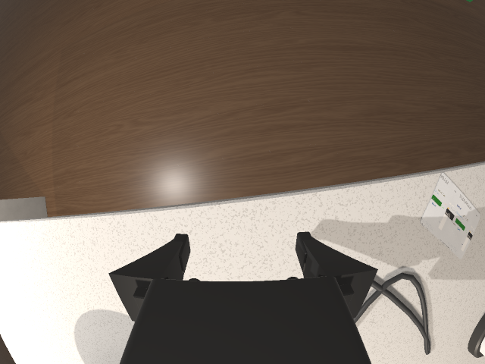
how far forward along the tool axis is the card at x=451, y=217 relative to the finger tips That'd be 2.2 cm.
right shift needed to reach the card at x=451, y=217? yes
